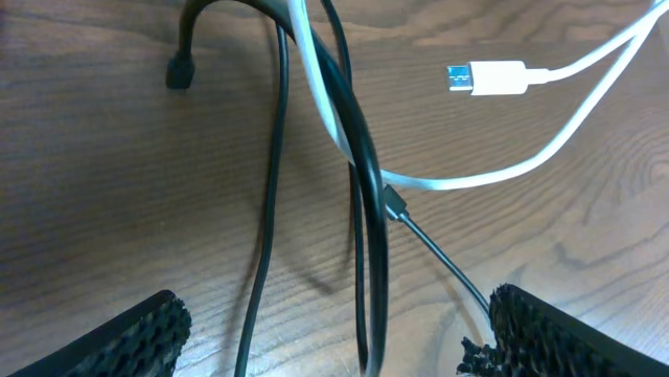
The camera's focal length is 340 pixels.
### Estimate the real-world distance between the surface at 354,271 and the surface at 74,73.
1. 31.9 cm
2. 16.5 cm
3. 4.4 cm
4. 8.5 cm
2. 16.5 cm

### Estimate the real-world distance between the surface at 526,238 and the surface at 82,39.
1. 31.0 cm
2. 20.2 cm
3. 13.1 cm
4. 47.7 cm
1. 31.0 cm

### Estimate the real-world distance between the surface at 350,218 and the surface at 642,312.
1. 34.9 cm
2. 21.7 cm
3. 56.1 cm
1. 34.9 cm

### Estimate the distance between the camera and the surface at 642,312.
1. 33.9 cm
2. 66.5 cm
1. 33.9 cm

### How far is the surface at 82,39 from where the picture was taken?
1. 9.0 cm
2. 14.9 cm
2. 14.9 cm

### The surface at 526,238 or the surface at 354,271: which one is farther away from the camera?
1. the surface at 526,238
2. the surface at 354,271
1. the surface at 526,238

